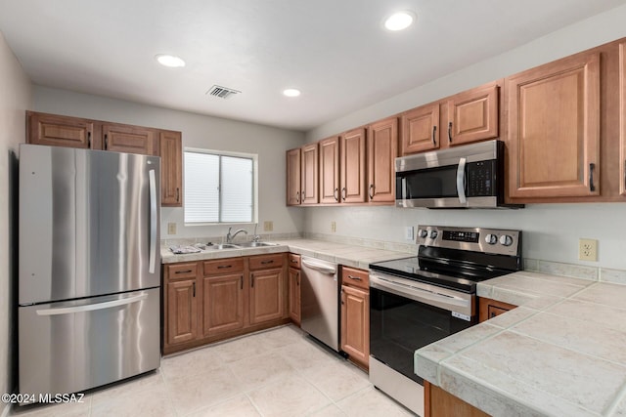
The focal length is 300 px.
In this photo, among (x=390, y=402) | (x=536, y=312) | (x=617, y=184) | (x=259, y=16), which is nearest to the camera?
(x=536, y=312)

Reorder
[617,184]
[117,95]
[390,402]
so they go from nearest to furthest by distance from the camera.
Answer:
[617,184] → [390,402] → [117,95]

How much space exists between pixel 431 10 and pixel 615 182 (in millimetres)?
1281

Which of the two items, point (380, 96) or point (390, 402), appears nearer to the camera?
point (390, 402)

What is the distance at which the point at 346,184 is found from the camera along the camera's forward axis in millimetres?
3104

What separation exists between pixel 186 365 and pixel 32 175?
185 centimetres

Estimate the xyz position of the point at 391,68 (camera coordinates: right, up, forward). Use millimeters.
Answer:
(628, 1116, 2432)

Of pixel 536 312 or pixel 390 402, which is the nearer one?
pixel 536 312

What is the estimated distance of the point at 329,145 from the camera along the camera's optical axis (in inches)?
131

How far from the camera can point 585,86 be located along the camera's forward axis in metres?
1.56

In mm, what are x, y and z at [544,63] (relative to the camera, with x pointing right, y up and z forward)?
(1419, 888, 1870)

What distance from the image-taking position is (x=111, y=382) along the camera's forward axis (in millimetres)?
2297

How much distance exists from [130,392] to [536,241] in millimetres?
3041

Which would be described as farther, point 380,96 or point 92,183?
point 380,96

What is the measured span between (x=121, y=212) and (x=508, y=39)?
117 inches

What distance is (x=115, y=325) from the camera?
7.53 feet

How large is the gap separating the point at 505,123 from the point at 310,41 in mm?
1348

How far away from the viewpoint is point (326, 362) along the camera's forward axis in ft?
8.64

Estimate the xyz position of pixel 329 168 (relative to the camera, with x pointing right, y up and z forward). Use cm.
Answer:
(18, 44, 333)

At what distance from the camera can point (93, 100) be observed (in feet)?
9.68

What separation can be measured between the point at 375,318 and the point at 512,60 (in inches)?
82.7

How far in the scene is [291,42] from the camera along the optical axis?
2.04 m

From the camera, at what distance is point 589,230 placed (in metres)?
1.81
